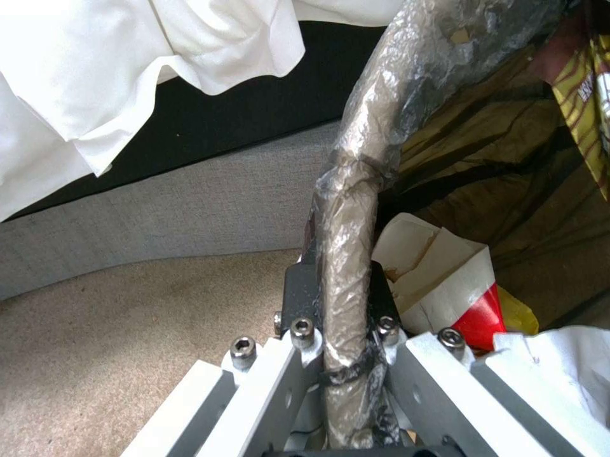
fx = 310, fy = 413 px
### What's the z-distance of the white bed sheet at (126, 69) from the camera (mm)? Roughly is fine. Number only.
290

### how far away is point (246, 250) from the camera in this shot
Answer in mm. Roughly is fine. Number only.
579

### Taking depth into account, what's the distance between point (246, 250) and the white bed sheet at (126, 69) (mm)? Roughly is fine. Number only.
327

### What's the z-distance of point (283, 122) from the camera (mm)? Roughly is fine. Number only.
430

### Tell me the distance from the viewpoint to point (82, 397). Answer in mm. Roughly is fine. Number only.
471

### Measure point (82, 397) to point (110, 78), straight line. Answer in mm. Roughly is fine. Number only.
388

### what is distance of point (251, 171) to the camera
Answer in mm. Roughly is fine. Number only.
477

### How much is the distance from point (283, 122) to point (256, 280) (mm)? Roughly is fine. Number only.
221

